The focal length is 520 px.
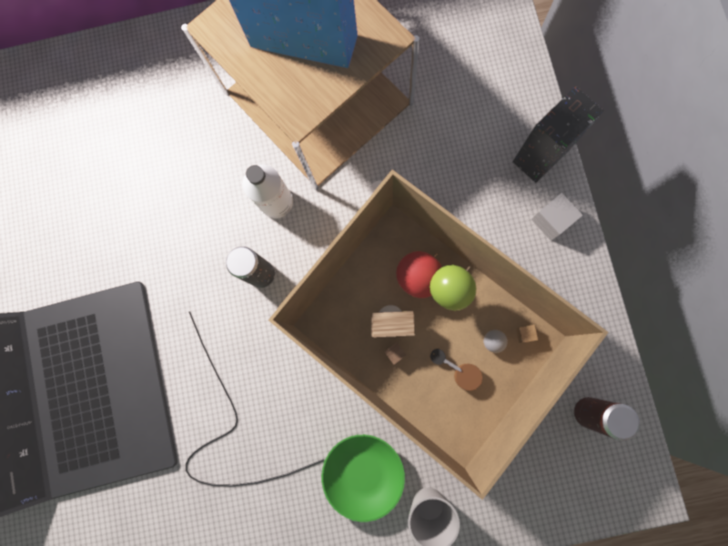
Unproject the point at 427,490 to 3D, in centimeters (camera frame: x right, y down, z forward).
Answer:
(10.4, 36.0, 85.3)

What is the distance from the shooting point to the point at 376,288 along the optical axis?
3.097 ft

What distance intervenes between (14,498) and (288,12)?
0.89 metres

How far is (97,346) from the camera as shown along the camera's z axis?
945 mm

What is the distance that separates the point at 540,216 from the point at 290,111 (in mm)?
462

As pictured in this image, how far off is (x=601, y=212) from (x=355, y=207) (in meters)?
0.73

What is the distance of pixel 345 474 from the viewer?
2.940 feet

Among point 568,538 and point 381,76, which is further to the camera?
point 381,76

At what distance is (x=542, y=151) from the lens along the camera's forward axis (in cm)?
85.5

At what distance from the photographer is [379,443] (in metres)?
0.88

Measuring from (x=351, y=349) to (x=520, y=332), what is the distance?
0.973ft

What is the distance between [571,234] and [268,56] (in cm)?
60.6

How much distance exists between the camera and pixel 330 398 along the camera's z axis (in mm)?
921

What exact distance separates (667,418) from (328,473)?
2.827ft

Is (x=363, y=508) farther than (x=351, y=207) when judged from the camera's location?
No

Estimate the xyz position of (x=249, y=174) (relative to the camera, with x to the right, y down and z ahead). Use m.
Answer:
(-0.183, -0.159, 0.830)

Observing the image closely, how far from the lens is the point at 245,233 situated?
3.204 feet

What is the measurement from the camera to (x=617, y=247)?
129.6 cm

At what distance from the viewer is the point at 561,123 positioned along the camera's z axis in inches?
31.79

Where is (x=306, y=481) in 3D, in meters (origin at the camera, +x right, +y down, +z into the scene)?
(-0.101, 0.364, 0.902)
